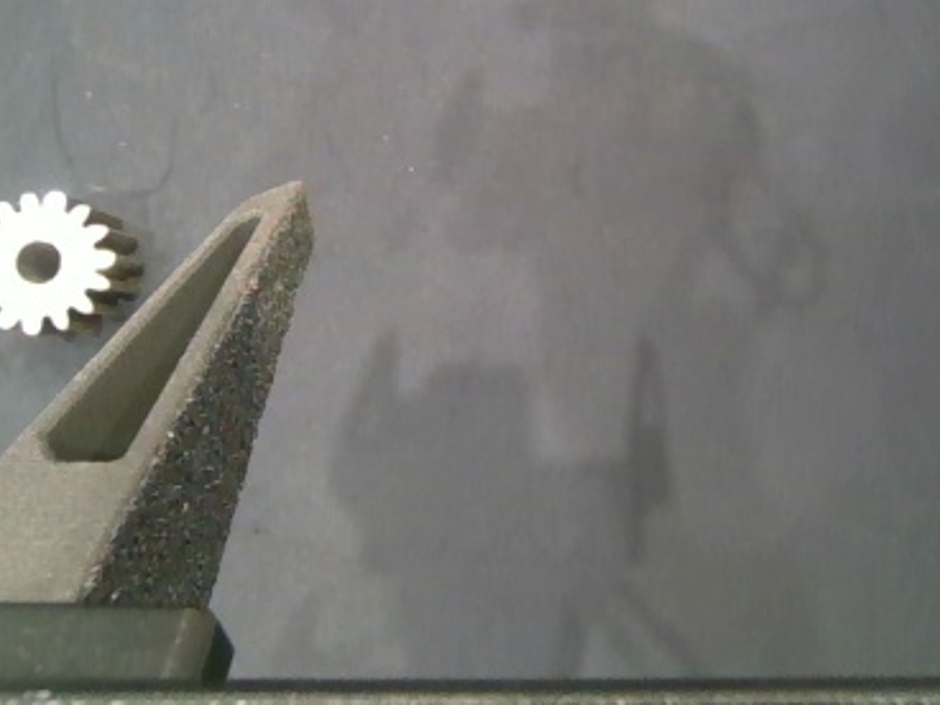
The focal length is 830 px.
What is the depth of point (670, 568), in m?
0.333
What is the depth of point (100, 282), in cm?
29.6
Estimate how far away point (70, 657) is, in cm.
6.1
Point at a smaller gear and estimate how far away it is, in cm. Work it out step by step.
Position in the image: (57, 272)
Edges: (52, 192), (52, 330)
Span in pixels = 330 − 192 = 138 px
Real span ≈ 5.0 cm
Distance = focal length × real span / span in pixels = 830 × 5.0 / 138 = 30.1 cm
